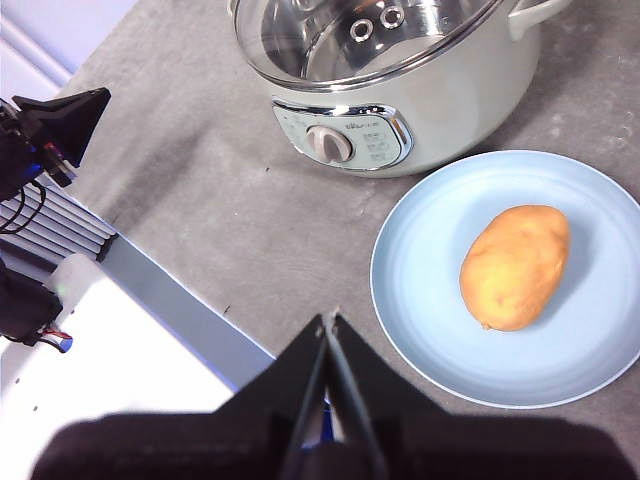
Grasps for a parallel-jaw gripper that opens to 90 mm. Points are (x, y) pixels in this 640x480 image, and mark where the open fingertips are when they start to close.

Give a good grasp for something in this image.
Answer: [[465, 242], [570, 301]]

